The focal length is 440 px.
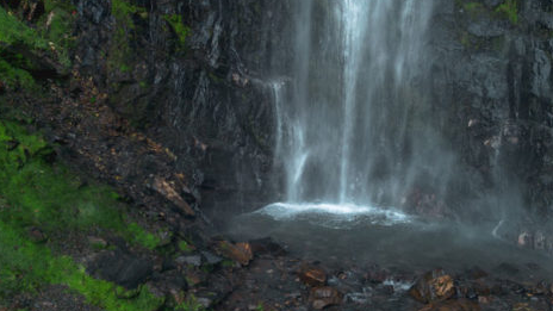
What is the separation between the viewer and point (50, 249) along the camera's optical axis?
28.8ft

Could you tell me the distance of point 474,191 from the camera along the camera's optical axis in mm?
17392

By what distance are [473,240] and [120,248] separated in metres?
11.9

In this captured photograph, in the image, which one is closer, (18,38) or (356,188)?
(18,38)

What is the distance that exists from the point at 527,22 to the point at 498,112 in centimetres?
338

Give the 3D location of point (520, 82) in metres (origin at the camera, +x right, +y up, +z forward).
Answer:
(8.95, 2.66, 16.17)

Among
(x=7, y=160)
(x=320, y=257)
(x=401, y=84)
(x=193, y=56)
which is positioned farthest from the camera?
(x=401, y=84)

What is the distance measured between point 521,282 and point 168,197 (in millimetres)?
10030

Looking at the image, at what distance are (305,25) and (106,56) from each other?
9338 millimetres

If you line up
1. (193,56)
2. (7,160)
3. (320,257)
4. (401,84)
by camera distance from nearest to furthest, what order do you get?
1. (7,160)
2. (320,257)
3. (193,56)
4. (401,84)

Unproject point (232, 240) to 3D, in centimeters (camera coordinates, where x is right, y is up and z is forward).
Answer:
(-134, -261, 1355)

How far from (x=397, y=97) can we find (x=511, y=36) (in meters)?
4.93

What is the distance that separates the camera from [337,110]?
66.1 feet

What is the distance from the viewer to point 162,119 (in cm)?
1512

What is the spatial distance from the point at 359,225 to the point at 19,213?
36.8 ft

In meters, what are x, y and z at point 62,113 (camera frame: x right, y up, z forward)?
(-6.04, 1.17, 12.53)

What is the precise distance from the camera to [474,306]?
400 inches

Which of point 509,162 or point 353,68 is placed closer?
point 509,162

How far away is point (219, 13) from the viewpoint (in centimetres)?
1758

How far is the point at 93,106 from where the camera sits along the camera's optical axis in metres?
13.7

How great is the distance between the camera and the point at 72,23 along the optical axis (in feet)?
48.5

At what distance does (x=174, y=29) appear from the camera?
52.9 feet

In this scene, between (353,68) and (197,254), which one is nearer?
(197,254)
